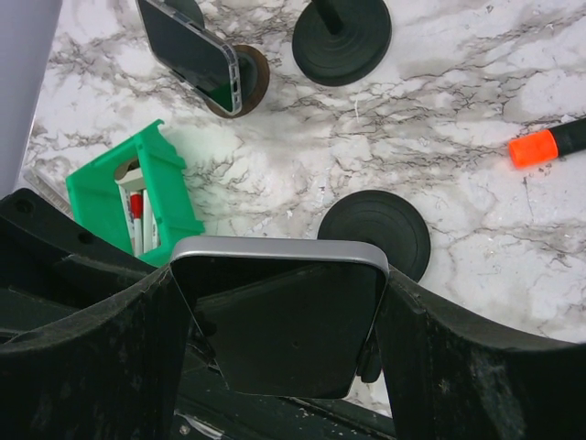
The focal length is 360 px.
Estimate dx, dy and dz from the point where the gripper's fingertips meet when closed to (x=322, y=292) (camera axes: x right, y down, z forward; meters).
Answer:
(0.015, 0.004, -0.029)

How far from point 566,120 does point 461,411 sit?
14.03 inches

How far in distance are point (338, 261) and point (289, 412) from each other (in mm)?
339

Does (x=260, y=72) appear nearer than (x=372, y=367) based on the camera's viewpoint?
No

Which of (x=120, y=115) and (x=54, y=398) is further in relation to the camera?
(x=120, y=115)

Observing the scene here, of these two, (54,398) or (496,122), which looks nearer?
(54,398)

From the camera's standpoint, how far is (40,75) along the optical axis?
0.624 m

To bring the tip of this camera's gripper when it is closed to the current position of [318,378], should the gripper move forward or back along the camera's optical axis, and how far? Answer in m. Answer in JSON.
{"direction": "forward", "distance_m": 0.020}

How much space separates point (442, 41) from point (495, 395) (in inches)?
15.61

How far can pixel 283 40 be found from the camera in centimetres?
43.3

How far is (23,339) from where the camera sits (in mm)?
73

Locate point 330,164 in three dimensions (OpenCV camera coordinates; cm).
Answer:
(3.8, -6.4, 39.7)

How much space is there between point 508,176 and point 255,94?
0.289 m

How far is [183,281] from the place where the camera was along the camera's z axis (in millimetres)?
124

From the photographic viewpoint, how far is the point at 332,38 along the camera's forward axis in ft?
1.280

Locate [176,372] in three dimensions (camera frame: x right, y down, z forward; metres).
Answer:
(-0.041, 0.051, 0.122)

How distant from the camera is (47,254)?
17.7cm

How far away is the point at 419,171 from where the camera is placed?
36.2 centimetres

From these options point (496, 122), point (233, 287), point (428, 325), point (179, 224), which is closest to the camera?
point (428, 325)

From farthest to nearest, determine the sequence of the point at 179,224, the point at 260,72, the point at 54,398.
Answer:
the point at 260,72
the point at 179,224
the point at 54,398

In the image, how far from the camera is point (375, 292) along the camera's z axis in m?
0.119

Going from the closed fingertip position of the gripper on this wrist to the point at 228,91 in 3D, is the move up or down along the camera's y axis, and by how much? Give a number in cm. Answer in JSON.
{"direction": "up", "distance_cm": 14.7}

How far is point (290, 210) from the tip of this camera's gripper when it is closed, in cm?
26.0

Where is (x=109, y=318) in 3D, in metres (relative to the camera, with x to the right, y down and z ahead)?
(-0.045, 0.023, 0.086)

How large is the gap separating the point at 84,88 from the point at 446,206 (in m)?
0.549

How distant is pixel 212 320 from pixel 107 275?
73mm

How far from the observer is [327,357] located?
0.154 m
